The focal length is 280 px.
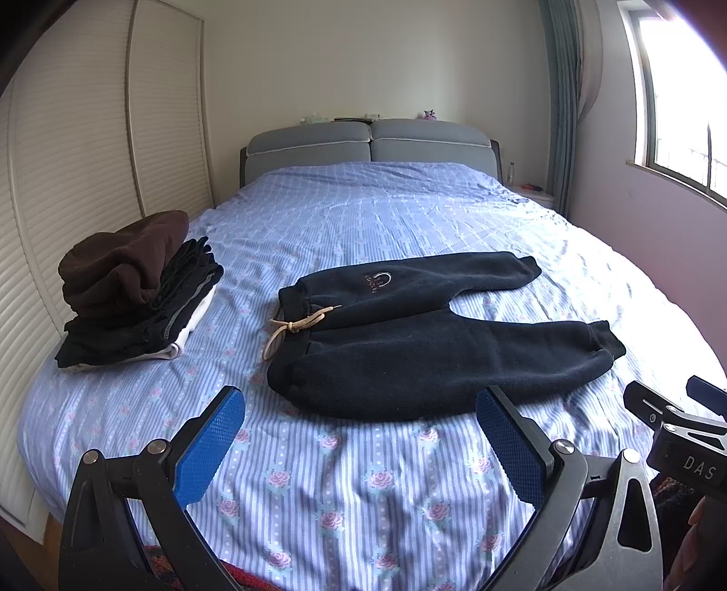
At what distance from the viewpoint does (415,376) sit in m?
0.30

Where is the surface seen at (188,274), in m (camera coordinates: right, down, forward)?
(-0.289, -0.057, 0.400)

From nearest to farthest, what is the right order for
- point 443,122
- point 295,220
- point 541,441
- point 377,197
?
point 541,441, point 295,220, point 377,197, point 443,122

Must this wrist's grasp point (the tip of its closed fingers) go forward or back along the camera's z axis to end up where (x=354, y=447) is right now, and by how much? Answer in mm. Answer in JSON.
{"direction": "forward", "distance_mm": 123}

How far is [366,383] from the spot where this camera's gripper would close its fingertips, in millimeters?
167

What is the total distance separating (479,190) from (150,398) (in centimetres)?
147.2

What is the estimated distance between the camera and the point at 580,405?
0.26m

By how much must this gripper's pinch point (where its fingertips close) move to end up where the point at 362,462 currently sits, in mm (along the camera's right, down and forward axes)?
(2, 114, 112)

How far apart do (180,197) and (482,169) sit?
212.3cm

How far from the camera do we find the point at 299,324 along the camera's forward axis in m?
0.35

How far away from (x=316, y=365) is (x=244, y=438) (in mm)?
117

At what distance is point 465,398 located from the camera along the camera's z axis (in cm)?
27.8

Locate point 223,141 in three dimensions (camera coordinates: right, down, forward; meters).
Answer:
(-1.138, -1.388, 1.796)

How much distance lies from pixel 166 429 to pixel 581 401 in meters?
0.53

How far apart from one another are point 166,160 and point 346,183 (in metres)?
1.28

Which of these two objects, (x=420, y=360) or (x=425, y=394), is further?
(x=420, y=360)

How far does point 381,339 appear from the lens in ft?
1.15

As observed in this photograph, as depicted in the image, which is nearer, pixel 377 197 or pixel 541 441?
pixel 541 441

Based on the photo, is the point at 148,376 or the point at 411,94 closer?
the point at 148,376

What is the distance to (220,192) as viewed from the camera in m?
2.04

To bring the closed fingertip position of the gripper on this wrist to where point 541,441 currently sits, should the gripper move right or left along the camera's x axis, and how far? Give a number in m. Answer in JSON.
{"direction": "right", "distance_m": 0.056}

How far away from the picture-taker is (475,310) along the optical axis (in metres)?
0.42

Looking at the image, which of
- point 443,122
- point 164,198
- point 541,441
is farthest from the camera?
point 443,122

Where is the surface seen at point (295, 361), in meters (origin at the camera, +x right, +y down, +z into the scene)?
(-0.076, 0.060, 0.311)

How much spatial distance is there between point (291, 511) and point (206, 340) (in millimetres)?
290

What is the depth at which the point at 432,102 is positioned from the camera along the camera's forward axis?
5.436 feet

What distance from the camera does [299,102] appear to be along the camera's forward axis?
1.66 metres
